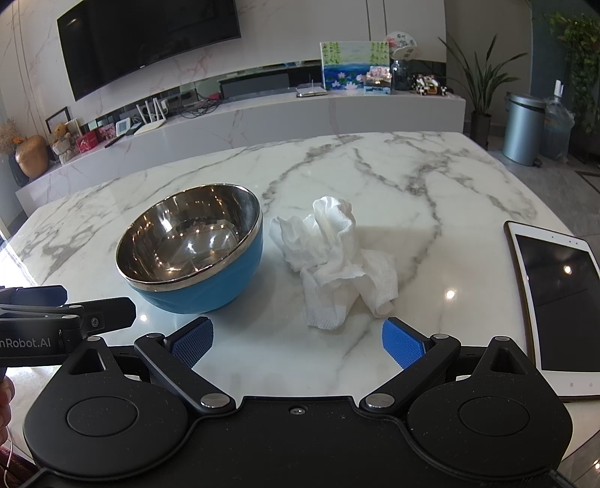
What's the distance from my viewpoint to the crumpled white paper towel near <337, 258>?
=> 21.2 centimeters
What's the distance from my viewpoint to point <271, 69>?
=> 139.8 centimeters
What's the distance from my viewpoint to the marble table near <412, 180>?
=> 36.0 centimeters
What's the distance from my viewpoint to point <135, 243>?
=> 22.1 centimeters
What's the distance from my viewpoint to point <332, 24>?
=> 115.2 centimeters
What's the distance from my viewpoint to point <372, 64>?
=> 128.1 centimeters
